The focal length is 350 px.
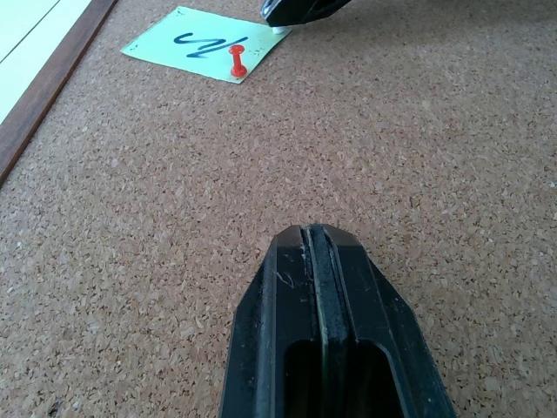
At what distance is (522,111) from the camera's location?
133mm

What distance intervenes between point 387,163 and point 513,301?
59 millimetres

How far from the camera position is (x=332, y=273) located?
7.1 cm

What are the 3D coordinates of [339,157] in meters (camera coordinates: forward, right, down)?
(0.130, 0.023, -0.020)

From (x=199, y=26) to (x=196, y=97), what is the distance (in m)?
0.063

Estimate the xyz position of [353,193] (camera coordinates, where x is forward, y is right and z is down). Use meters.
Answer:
(0.120, 0.026, -0.006)

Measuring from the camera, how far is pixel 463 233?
0.350ft

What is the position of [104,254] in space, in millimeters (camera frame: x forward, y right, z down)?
(117, -60, 15)

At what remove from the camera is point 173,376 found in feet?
0.304

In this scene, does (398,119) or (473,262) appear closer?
(473,262)

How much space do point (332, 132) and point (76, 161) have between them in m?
0.108

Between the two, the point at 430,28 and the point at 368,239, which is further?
the point at 430,28

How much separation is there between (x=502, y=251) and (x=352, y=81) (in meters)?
0.094

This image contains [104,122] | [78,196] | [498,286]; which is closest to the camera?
[498,286]

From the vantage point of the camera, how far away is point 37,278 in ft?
0.376

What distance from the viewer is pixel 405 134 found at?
13.2 cm

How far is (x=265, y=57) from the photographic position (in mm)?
172

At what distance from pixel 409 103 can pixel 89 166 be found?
0.446 ft

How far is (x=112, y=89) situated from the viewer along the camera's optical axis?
171 mm

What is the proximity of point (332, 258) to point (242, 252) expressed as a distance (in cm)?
4.3

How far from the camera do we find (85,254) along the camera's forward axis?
118 mm

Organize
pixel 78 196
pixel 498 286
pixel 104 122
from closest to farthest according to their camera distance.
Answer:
pixel 498 286 < pixel 78 196 < pixel 104 122

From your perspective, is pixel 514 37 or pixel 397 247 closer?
pixel 397 247
